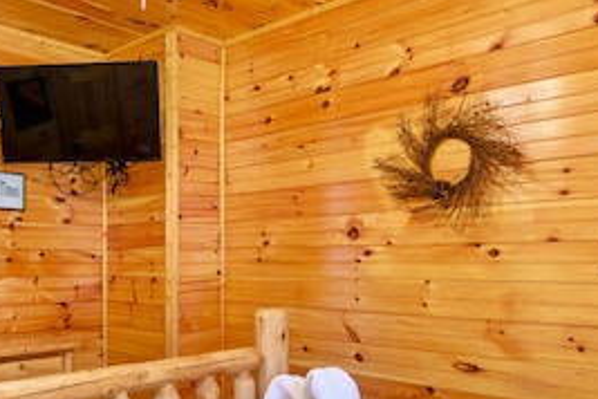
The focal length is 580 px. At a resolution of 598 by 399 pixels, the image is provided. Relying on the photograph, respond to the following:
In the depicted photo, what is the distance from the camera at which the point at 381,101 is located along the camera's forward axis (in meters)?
2.96

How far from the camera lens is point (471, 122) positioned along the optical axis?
2.71 metres

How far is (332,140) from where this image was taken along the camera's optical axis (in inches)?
121

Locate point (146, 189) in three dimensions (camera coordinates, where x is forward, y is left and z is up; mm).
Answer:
(3399, 917, 57)

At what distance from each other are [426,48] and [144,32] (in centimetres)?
154

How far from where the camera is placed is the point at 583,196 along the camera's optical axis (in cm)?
247

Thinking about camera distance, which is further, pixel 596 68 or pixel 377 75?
pixel 377 75

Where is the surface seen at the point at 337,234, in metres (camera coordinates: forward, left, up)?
(2.99, -0.16, -0.19)

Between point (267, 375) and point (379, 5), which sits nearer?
point (267, 375)

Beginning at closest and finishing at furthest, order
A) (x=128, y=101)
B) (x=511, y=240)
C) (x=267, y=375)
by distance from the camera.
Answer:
1. (x=267, y=375)
2. (x=511, y=240)
3. (x=128, y=101)

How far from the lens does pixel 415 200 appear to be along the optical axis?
9.18 ft

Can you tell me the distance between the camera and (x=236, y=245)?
3375 mm

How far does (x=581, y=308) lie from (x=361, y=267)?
88 centimetres

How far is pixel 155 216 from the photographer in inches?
130

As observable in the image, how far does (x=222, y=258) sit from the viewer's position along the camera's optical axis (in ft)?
11.2

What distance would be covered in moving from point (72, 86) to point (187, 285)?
4.12ft

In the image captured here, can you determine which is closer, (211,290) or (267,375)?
(267,375)

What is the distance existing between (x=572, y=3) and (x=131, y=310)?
99.5 inches

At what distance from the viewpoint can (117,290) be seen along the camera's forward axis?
137 inches

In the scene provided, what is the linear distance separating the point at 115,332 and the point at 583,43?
2698mm

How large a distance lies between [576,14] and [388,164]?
0.84 meters

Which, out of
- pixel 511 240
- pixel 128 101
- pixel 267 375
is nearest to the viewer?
pixel 267 375

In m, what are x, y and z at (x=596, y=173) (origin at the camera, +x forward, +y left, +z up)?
(2.46, -1.02, 0.06)
